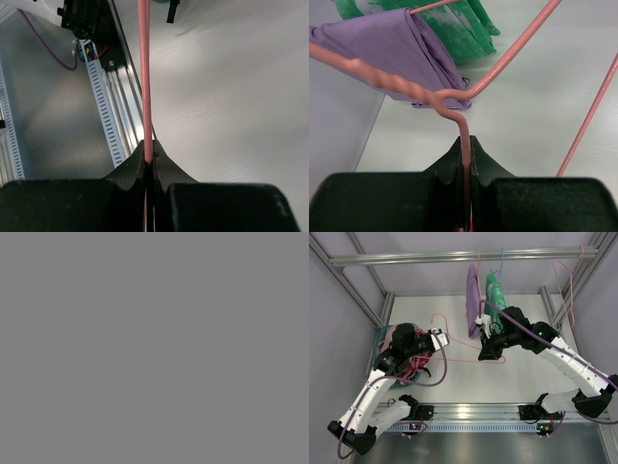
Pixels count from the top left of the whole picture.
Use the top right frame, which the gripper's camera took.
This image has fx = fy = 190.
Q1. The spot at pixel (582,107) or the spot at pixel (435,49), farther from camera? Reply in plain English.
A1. The spot at pixel (582,107) is farther.

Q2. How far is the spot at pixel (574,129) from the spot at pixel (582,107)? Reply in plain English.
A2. Straight line: 4.8 cm.

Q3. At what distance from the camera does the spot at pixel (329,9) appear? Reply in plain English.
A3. 49.8 cm from the camera.

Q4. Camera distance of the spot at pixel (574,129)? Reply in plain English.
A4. That's 36.5 cm.

